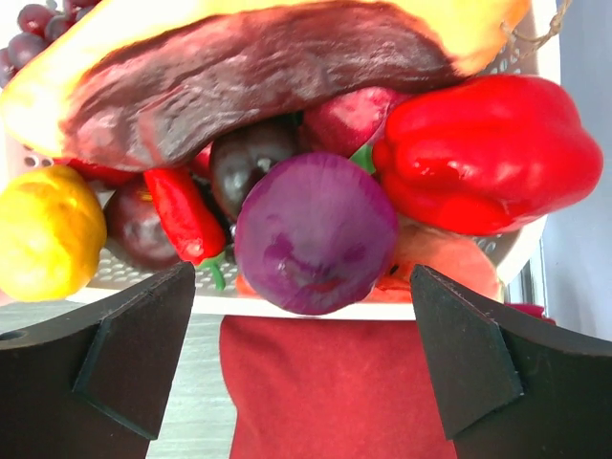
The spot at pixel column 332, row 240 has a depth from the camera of 0.152 metres.
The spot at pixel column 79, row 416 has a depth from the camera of 0.076 metres.
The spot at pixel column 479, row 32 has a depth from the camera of 0.160 metres.
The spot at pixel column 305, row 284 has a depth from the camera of 0.155 metres.
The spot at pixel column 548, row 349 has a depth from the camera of 0.066 metres.
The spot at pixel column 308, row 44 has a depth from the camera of 0.174 metres.
